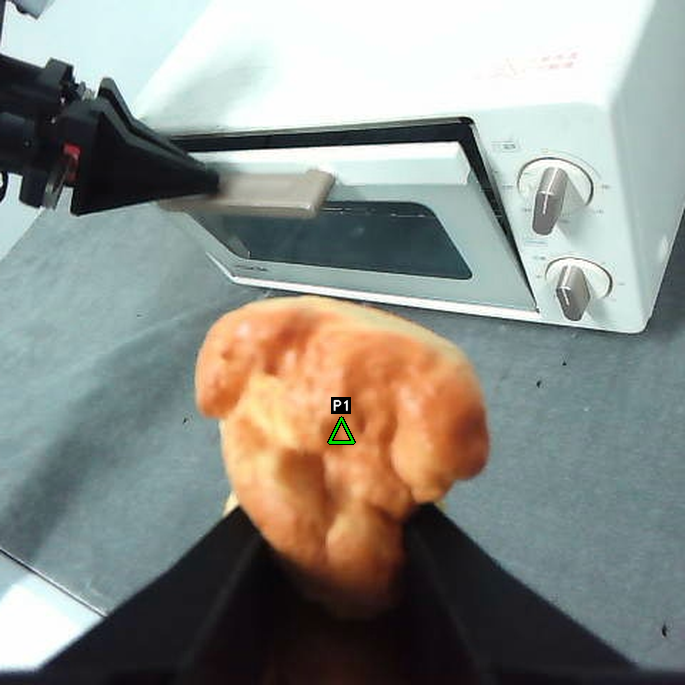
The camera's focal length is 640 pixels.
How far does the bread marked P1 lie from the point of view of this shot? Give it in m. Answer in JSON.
{"value_m": 0.089}
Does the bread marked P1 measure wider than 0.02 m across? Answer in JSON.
{"value": true}
